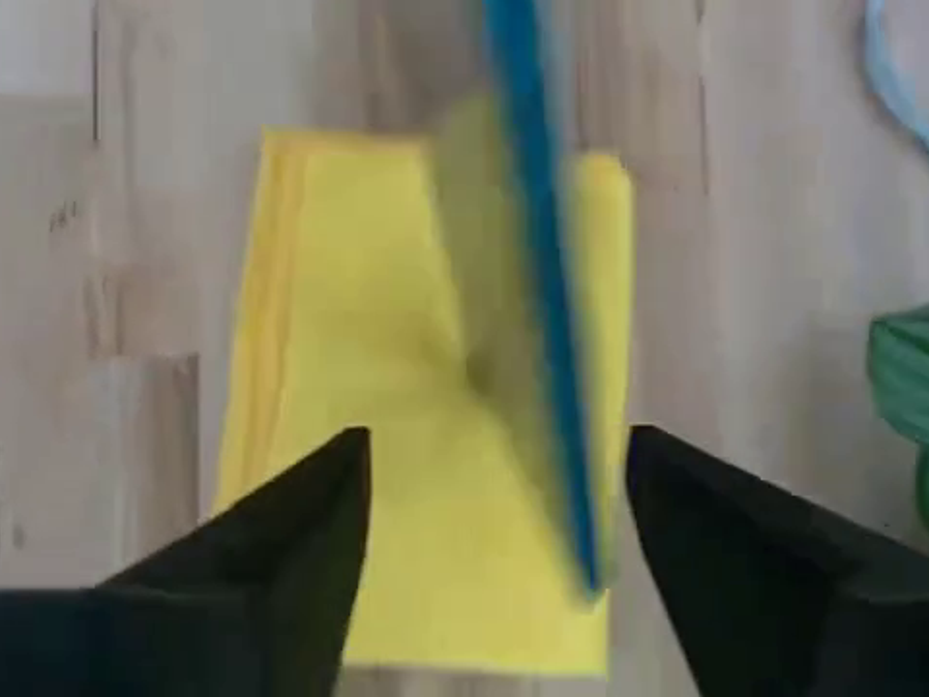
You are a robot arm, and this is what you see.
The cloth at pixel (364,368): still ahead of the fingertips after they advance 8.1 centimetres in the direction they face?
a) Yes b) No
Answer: a) Yes
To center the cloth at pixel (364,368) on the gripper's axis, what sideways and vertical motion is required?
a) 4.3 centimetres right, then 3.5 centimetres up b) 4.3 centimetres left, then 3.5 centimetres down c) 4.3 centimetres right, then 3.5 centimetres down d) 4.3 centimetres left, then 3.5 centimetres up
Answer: b) 4.3 centimetres left, then 3.5 centimetres down
